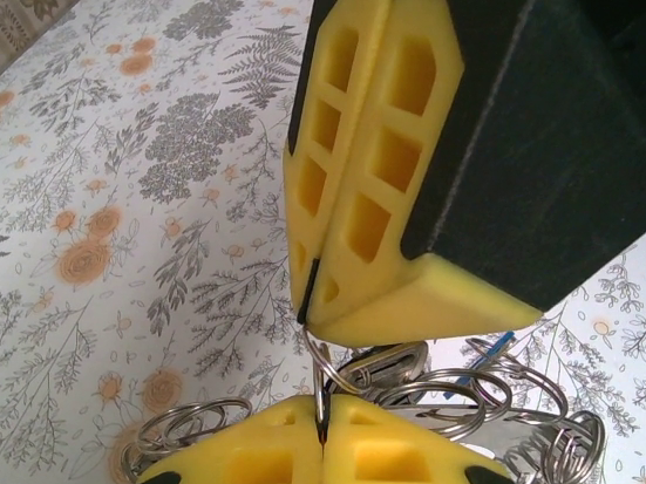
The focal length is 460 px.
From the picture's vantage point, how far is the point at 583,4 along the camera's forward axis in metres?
0.050

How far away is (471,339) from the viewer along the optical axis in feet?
1.008

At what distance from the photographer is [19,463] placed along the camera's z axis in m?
0.285

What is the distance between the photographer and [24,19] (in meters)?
0.619

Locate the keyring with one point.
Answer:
(331, 375)

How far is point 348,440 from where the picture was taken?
0.233 feet

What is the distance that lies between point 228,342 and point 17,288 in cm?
19.1

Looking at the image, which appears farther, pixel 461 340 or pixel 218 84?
pixel 218 84

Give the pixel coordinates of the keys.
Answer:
(576,451)

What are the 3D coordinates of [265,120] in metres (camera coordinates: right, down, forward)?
(-0.058, -0.123, 0.462)

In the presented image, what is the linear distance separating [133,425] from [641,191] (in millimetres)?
310

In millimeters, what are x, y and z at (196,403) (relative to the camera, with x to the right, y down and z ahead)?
(-84, 107, 297)

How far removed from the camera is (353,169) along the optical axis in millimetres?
76

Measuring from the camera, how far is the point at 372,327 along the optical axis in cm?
8.2

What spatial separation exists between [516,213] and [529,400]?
0.266 m

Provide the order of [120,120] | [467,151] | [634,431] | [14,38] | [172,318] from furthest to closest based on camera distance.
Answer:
1. [14,38]
2. [120,120]
3. [172,318]
4. [634,431]
5. [467,151]

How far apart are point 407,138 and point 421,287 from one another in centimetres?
2.1

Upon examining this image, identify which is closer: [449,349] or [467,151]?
[467,151]

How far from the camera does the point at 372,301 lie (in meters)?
0.072
